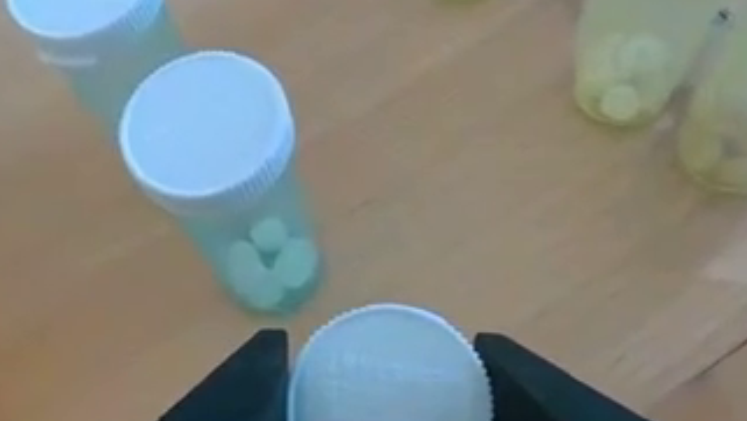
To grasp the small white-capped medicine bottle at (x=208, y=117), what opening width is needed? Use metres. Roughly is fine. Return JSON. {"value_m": 0.02}
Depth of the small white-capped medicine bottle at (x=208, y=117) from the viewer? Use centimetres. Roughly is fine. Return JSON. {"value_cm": 12}
